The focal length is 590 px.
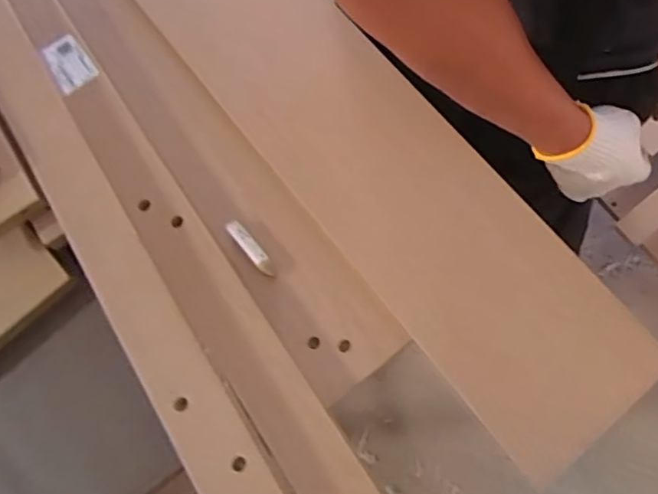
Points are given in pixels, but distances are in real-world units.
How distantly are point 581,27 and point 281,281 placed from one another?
342 mm

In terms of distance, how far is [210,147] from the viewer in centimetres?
60.3

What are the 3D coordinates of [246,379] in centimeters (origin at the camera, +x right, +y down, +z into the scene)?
(-6.0, 10.5, 51.5)

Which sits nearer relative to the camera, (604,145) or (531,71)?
(531,71)

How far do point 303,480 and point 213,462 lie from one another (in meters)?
0.07

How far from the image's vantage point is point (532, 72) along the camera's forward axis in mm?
438

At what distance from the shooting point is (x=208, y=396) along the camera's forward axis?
512 mm

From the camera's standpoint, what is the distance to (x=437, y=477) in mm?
1097

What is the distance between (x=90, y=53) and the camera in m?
0.65

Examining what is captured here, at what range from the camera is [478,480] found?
1.09 m

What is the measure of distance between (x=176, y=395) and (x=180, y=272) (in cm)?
10.3

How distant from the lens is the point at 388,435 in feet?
3.68

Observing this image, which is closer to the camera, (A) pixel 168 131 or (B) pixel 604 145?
(B) pixel 604 145

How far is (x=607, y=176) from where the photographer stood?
0.52 m

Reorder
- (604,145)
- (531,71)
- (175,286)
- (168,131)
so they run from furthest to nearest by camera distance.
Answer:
(168,131) → (175,286) → (604,145) → (531,71)

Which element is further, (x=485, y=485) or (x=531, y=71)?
(x=485, y=485)

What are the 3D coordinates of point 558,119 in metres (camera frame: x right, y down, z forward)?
(0.194, -0.108, 0.467)

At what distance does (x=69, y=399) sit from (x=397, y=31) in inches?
16.93

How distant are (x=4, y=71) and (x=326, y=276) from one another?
35.8cm

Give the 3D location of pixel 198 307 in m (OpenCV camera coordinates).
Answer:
(-0.101, 0.049, 0.541)

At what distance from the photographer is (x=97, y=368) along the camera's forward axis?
23.43 inches

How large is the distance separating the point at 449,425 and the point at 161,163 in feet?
2.58

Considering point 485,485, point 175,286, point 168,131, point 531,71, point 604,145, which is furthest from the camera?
point 485,485
